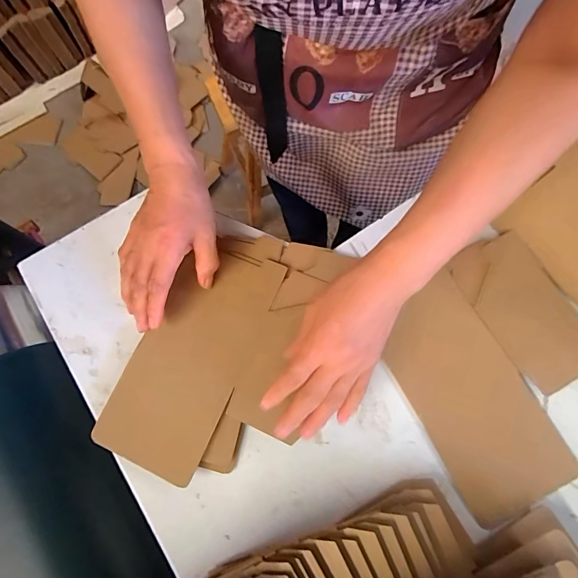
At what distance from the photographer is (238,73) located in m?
0.473

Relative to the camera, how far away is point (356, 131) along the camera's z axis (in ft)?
1.782

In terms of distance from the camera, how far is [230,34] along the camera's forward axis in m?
0.428

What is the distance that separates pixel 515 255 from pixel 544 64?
200 mm

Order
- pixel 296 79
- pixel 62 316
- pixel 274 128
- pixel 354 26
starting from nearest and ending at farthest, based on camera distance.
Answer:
pixel 354 26 → pixel 62 316 → pixel 296 79 → pixel 274 128

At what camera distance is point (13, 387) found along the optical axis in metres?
0.395

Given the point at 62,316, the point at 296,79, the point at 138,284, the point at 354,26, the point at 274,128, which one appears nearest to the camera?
the point at 354,26

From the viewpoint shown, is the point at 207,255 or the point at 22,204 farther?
the point at 22,204

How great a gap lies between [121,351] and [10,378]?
127mm

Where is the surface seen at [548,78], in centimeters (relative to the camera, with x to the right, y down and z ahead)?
(17.9, -14.5, 27.1)

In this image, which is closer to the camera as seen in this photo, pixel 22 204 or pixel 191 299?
pixel 191 299

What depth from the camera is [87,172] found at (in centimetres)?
141.4

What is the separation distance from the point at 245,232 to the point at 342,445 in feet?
0.835

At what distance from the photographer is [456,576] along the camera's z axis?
1.064 ft

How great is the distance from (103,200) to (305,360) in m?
1.308

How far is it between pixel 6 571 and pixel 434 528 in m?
0.411

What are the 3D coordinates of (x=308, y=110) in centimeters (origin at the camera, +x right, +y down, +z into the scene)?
(2.3, -23.7, 50.6)

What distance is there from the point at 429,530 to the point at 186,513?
9.01 inches

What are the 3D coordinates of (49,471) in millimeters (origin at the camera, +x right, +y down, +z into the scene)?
(-260, 198, 388)

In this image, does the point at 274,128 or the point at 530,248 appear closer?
the point at 530,248

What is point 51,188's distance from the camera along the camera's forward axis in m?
1.395

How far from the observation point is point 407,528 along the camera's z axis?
0.325 m

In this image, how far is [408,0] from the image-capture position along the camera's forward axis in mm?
250
